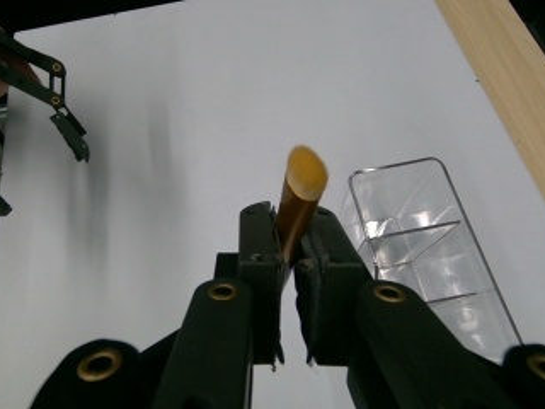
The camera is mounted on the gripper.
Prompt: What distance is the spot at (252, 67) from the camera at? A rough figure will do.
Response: The camera is 41 cm from the spot at (252, 67).

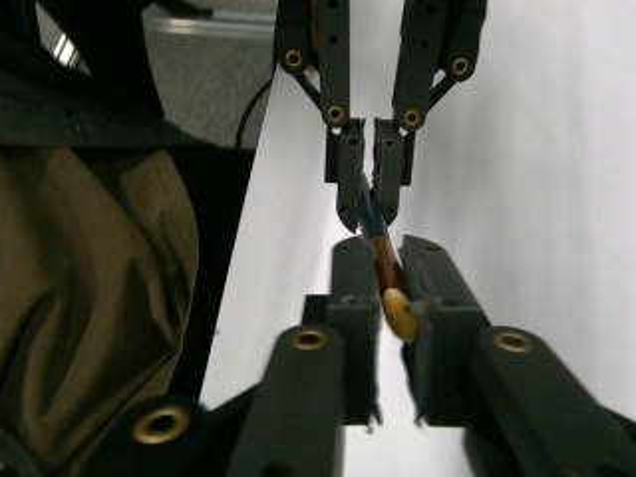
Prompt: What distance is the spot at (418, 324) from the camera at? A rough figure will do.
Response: The camera is 8 cm from the spot at (418, 324).

